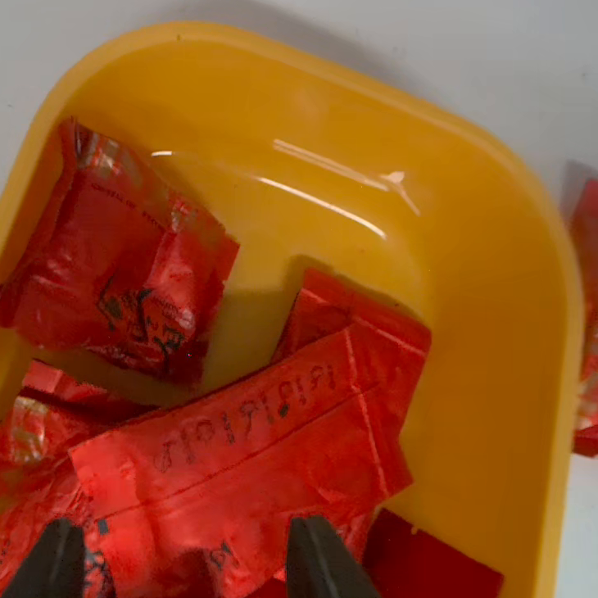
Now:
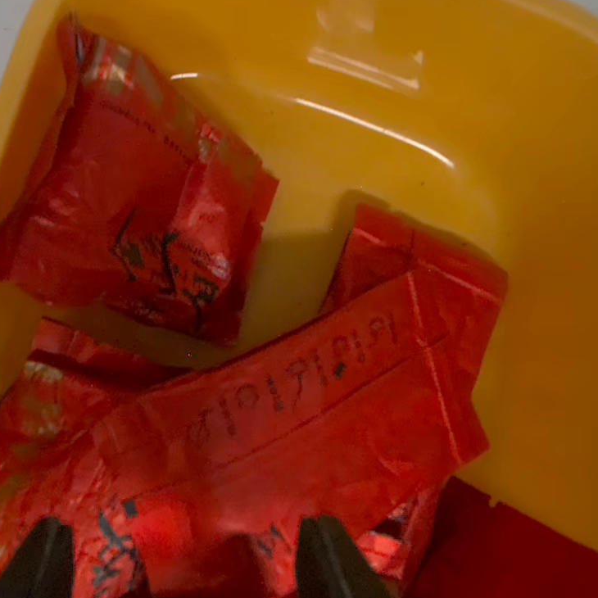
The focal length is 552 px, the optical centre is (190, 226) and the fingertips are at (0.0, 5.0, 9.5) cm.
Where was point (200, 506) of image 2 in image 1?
[162, 525]
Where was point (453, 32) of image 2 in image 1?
[385, 135]
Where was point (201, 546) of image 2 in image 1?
[163, 560]
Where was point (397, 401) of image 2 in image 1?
[334, 439]
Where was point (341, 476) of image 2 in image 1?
[282, 502]
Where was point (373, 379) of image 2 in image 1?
[313, 419]
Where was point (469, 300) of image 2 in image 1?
[398, 353]
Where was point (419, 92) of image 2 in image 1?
[360, 178]
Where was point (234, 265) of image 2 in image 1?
[198, 318]
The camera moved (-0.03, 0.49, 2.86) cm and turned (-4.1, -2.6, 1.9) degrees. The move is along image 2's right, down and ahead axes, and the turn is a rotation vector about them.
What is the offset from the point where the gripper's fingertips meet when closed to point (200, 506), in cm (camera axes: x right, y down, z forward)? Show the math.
Match in image 1: (162, 525)
Lens distortion: small, but non-square pixels can throw off triangulation
Depth ≈ 13.0 cm
Right of the camera ≈ 0.2 cm
Down from the camera ≈ 6.2 cm
Offset = (right, down, depth) - fingertips = (0.2, 6.2, 13.0) - (0.0, 5.0, 9.5) = (0.2, 1.2, 3.5) cm
Would closing now pinch that exact spot? no
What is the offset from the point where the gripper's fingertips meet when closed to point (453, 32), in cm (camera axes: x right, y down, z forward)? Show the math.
Match in image 1: (385, 135)
Lens distortion: small, but non-square pixels can throw off triangulation
Depth ≈ 14.5 cm
Right of the camera ≈ 6.9 cm
Down from the camera ≈ -4.8 cm
Offset = (right, down, depth) - fingertips = (6.9, -4.8, 14.5) - (0.0, 5.0, 9.5) = (6.9, -9.8, 5.0) cm
Would closing now pinch that exact spot? no
